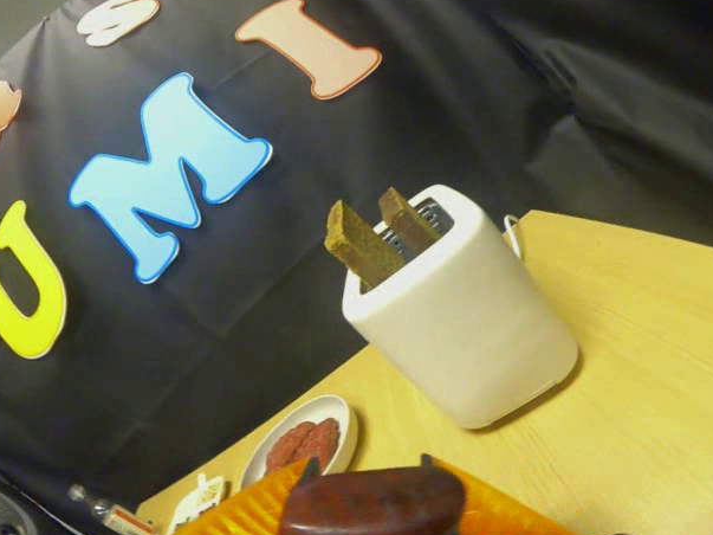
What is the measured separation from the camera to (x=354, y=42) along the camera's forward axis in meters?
0.631

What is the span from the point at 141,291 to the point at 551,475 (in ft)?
2.297

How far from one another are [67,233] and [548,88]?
1001mm

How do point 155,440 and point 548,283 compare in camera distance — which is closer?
point 548,283

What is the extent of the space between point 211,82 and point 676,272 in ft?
2.561

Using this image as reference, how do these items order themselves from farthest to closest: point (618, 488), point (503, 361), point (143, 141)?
1. point (143, 141)
2. point (503, 361)
3. point (618, 488)

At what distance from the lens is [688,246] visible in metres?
0.251

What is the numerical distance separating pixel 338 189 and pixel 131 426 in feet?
2.323

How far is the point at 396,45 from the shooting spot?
0.637 m

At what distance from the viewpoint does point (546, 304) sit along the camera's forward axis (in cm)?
24.3

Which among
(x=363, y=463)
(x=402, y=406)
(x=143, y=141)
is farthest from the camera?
(x=143, y=141)

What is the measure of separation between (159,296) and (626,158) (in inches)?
35.55

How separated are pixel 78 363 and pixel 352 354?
0.593m

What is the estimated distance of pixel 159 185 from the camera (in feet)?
2.013

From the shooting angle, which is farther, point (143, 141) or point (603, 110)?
point (143, 141)

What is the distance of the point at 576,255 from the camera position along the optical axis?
391 millimetres

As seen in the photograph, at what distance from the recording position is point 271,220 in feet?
2.111

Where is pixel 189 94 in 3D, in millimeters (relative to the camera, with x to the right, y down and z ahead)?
(-318, -383, 605)

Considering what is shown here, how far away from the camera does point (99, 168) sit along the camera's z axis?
0.595 metres

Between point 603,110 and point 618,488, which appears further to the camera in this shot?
point 603,110

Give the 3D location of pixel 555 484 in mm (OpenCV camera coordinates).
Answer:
(128, 155, 180)

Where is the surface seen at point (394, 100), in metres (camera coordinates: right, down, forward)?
(0.067, -0.361, 0.651)

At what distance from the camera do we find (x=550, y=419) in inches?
9.15
